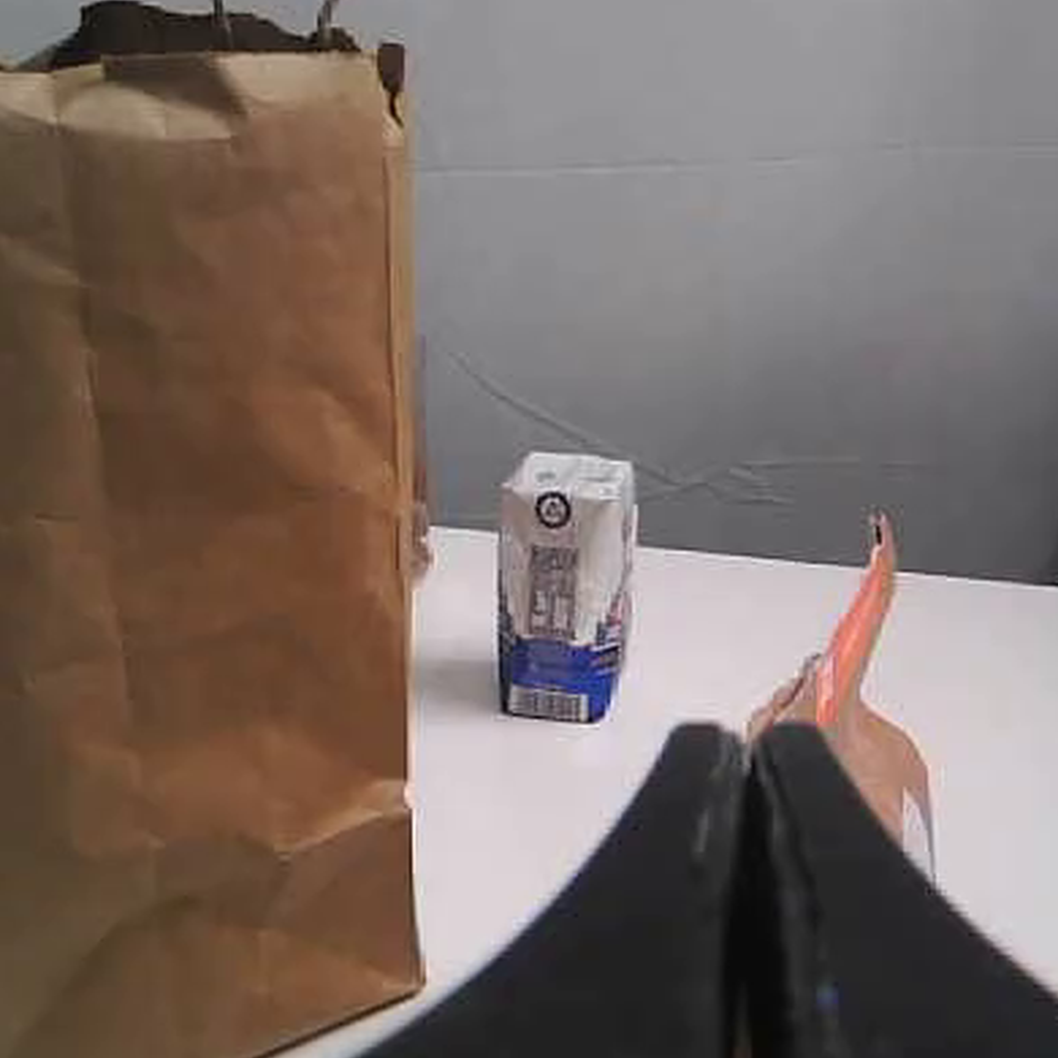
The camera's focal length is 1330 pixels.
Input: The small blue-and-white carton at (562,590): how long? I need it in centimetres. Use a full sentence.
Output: The estimated length of the small blue-and-white carton at (562,590) is 10.8 cm.
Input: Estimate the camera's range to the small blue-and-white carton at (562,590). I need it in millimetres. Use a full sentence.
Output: Along the camera's viewing axis, the small blue-and-white carton at (562,590) is 509 mm out.
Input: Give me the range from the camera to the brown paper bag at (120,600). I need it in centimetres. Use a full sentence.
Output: The brown paper bag at (120,600) is at a depth of 29.3 cm.
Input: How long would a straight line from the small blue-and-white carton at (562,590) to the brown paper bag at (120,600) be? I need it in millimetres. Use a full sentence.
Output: Between the small blue-and-white carton at (562,590) and the brown paper bag at (120,600), the distance is 227 mm.
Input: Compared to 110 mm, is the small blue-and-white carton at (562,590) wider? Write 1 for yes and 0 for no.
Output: 0
